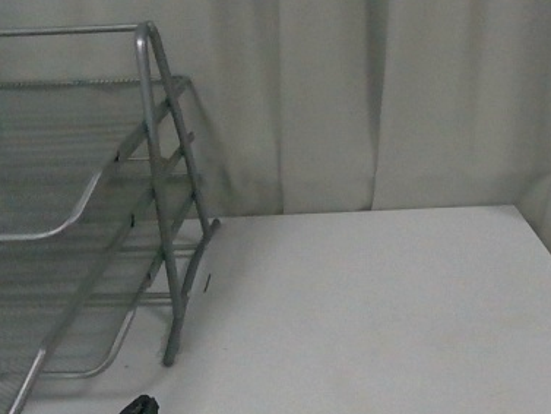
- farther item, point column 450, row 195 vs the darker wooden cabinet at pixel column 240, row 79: darker wooden cabinet not found
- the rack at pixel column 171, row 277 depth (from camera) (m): 0.571
